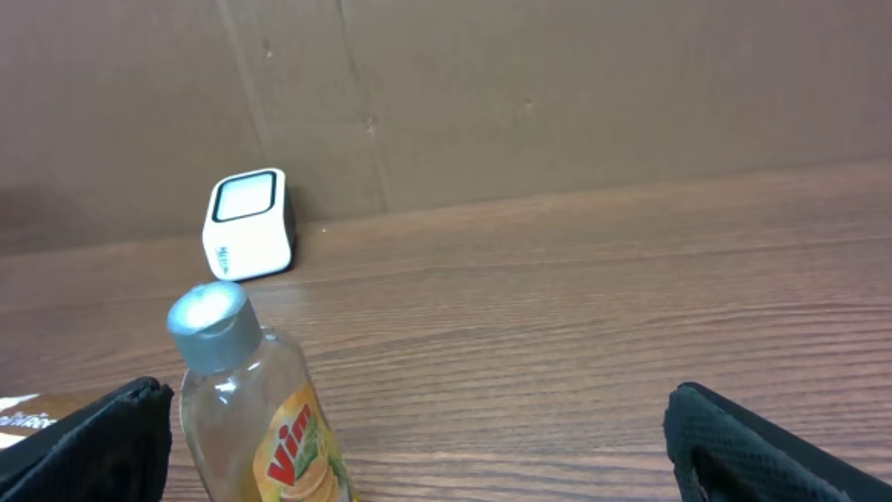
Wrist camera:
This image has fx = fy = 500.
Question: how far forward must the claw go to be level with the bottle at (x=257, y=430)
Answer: Only counting the approach direction, the bottle at (x=257, y=430) is forward of the fingertip plane by 7 centimeters.

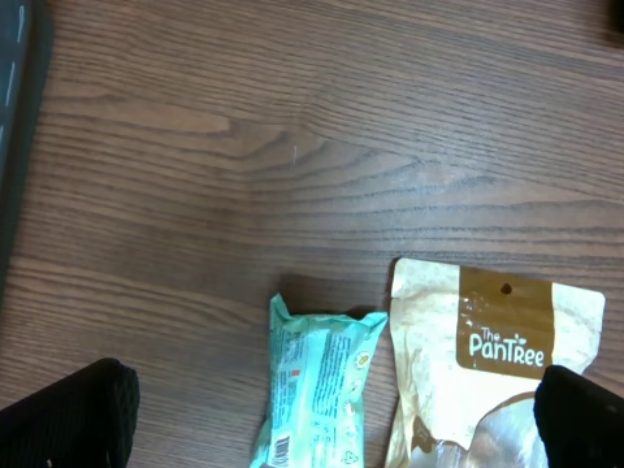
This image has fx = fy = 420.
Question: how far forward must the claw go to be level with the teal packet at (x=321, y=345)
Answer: Only counting the approach direction, the teal packet at (x=321, y=345) is forward of the fingertip plane by 14 centimeters.

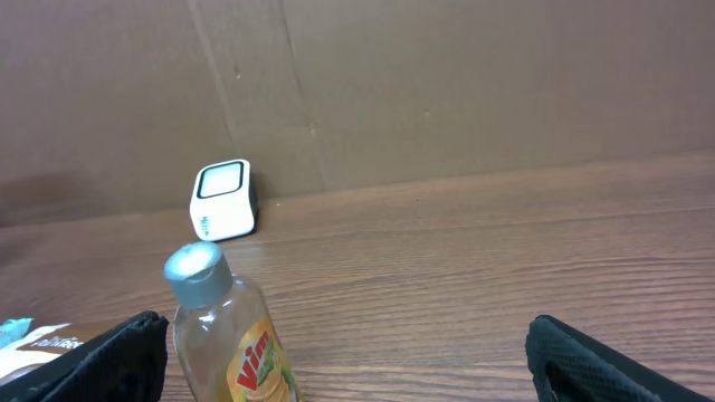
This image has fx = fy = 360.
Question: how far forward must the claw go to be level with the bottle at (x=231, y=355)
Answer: Only counting the approach direction, the bottle at (x=231, y=355) is forward of the fingertip plane by 7 centimeters.

